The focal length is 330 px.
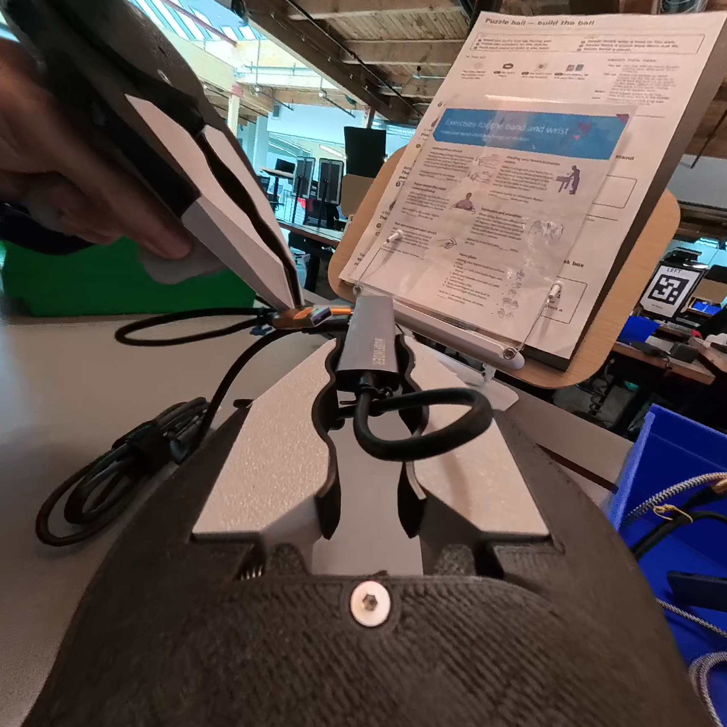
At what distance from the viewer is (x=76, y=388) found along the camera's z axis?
28.4cm

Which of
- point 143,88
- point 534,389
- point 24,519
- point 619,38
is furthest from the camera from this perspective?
point 534,389

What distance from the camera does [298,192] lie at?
9.839 feet

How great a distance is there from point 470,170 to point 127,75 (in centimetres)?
37.5

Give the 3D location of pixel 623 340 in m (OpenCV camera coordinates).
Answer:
(1.115, -0.101, 1.404)

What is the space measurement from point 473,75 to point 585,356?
1.327ft

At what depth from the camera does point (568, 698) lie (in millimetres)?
40

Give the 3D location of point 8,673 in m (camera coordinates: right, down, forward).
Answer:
(-0.135, 0.118, 0.129)

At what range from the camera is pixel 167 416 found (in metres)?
0.23

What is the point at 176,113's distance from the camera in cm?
16.4

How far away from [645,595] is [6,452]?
0.32 meters

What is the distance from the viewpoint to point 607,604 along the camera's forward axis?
52 mm

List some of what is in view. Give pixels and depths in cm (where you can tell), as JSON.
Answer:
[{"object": "coiled black cable", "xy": [122, 459]}, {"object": "green bin", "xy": [101, 282], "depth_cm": 39.4}, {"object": "hub", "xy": [369, 321], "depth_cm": 15.1}]

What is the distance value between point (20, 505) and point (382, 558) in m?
0.21

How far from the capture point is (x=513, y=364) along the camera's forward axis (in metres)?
0.33

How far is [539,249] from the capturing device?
0.36 m

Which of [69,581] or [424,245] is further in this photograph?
[424,245]

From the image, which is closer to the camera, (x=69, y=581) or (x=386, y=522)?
(x=69, y=581)
